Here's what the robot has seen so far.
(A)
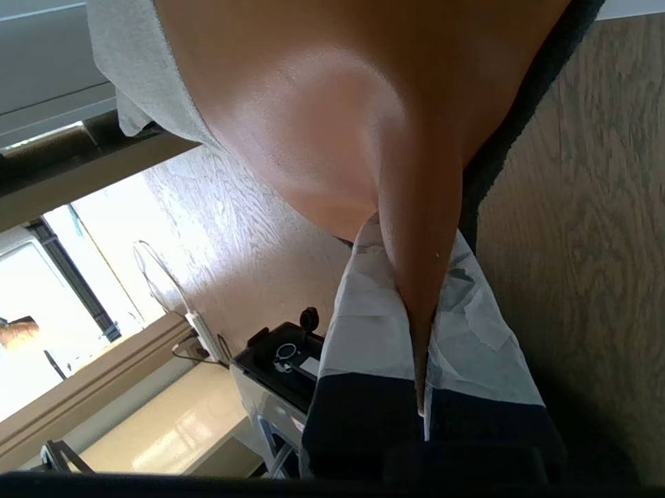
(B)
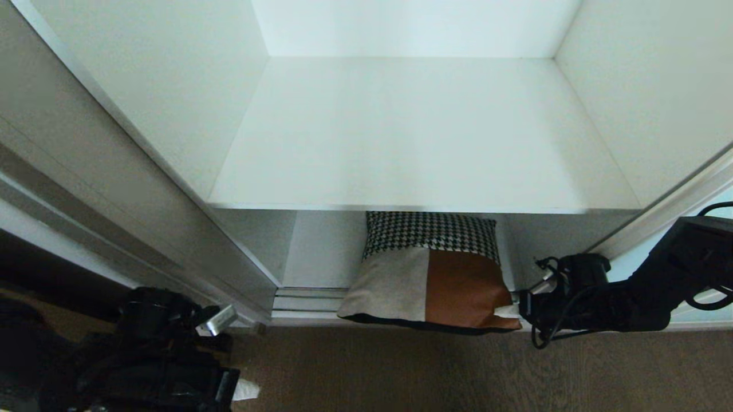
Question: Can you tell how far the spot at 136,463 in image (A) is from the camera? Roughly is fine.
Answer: 1.3 m

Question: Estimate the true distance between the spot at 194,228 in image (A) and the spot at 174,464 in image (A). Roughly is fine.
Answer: 0.7 m

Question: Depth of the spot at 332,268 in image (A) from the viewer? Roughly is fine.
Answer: 0.8 m

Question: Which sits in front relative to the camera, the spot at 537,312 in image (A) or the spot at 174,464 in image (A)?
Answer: the spot at 537,312 in image (A)

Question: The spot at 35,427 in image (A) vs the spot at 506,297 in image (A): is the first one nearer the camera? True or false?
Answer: false

